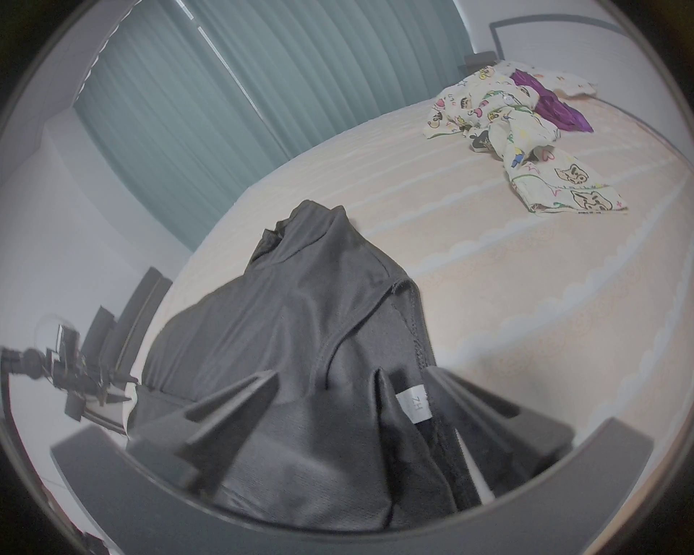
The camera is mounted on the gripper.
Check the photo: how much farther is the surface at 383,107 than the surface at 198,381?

88.5 centimetres

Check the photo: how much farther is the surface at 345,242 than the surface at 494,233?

5.5 centimetres

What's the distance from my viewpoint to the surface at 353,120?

112.4 centimetres

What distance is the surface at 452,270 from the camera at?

13.6 centimetres

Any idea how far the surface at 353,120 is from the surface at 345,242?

146.0 centimetres

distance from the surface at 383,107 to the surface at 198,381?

170.1 centimetres

